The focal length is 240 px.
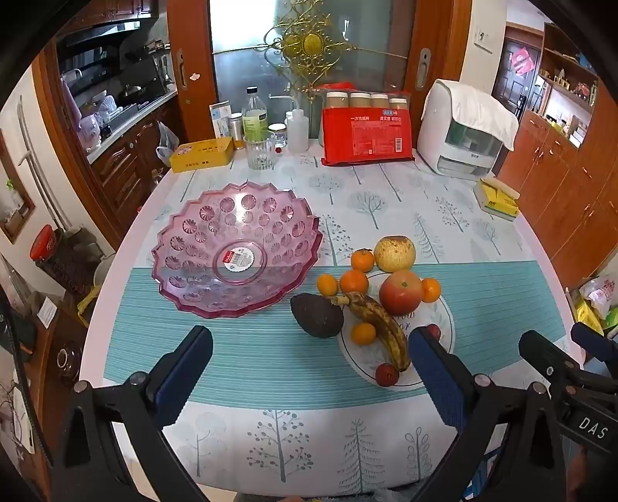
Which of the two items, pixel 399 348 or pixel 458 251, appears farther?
pixel 458 251

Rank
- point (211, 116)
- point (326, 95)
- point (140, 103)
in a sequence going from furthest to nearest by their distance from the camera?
point (140, 103) > point (211, 116) > point (326, 95)

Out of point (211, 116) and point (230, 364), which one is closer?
point (230, 364)

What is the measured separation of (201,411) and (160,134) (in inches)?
77.42

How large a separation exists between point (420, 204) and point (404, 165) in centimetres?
18.4

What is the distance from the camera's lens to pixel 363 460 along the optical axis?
0.732ft

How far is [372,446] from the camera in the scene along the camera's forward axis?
23.5cm

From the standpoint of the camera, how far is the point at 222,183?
554mm

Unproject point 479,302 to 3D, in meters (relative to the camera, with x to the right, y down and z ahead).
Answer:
(0.328, 0.078, 0.365)

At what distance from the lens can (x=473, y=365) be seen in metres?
0.294

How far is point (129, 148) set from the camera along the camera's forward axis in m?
1.104

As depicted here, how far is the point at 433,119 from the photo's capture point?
53.2 centimetres

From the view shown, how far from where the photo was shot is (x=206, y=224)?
422mm

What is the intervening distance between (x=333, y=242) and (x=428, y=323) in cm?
22.4

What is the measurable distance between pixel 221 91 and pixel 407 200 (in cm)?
65.3

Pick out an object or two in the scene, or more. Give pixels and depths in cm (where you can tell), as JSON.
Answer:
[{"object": "yellow pear", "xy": [393, 253], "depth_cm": 36.3}, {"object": "glass", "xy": [259, 153]}, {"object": "red package", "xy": [365, 135], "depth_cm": 54.8}, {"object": "spotted banana", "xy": [381, 322], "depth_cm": 31.6}, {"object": "red apple", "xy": [401, 291], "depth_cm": 32.1}, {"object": "dark avocado", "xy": [317, 315], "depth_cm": 29.7}]

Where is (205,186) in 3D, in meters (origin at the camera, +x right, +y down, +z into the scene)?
(-0.262, -0.193, 0.547)

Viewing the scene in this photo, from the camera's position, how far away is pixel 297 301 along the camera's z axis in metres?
0.321
